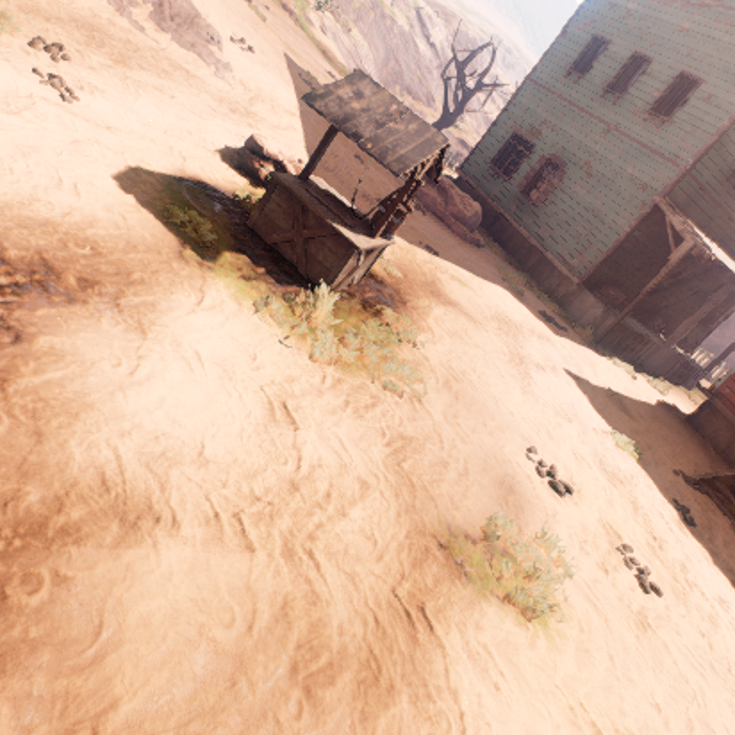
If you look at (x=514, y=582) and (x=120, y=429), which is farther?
(x=514, y=582)

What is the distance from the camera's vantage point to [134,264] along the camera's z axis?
17.0 ft

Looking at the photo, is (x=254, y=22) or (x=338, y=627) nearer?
(x=338, y=627)

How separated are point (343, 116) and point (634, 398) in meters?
10.3

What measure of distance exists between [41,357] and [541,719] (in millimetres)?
4017

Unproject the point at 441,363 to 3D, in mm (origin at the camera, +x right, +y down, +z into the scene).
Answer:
(998, -77, 7726)

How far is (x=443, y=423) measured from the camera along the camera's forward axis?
6315mm

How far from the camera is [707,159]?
15.3m

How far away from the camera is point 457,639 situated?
3.94 m

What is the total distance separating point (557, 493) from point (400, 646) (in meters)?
3.70

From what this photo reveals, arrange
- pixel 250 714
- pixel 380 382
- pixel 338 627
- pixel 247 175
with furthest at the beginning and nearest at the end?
pixel 247 175 → pixel 380 382 → pixel 338 627 → pixel 250 714

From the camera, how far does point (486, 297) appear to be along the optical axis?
498 inches

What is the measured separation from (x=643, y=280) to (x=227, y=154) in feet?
45.9

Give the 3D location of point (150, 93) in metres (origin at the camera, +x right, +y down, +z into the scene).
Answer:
(-3.62, -4.59, 9.28)

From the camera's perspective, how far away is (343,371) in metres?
6.04

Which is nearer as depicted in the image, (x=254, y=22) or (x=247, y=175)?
(x=247, y=175)

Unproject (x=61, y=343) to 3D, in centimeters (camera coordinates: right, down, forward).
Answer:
(-210, -17, 391)

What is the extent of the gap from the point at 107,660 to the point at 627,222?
1704cm

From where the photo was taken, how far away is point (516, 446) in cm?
702

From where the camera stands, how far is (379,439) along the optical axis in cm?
536

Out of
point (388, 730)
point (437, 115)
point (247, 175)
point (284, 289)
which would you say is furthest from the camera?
point (437, 115)

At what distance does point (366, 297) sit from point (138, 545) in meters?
5.53

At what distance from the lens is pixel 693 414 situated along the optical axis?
1525cm
